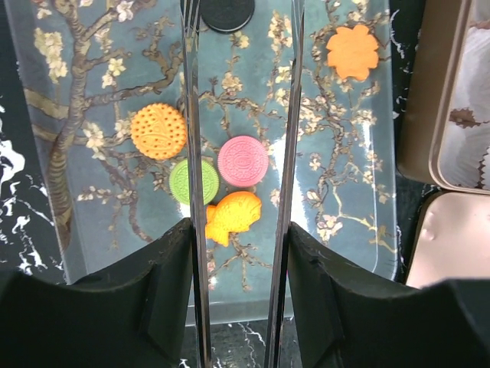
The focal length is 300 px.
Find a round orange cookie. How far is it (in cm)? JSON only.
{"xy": [158, 132], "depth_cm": 25.4}
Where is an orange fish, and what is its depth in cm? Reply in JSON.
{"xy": [237, 211], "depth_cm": 25.9}
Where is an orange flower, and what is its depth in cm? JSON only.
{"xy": [353, 55], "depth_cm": 24.2}
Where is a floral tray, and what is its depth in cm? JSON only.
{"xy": [97, 59], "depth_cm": 25.7}
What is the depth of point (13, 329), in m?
0.04
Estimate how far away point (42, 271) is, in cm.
29.6
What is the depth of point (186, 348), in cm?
30.8
